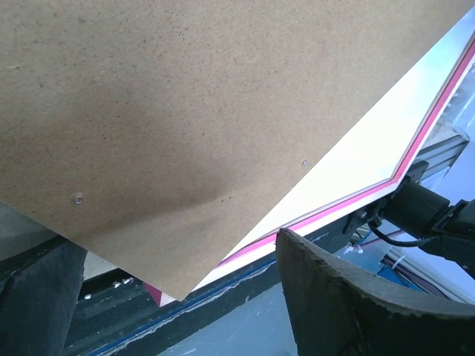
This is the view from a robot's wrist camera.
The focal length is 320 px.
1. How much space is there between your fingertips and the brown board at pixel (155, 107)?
6.0 centimeters
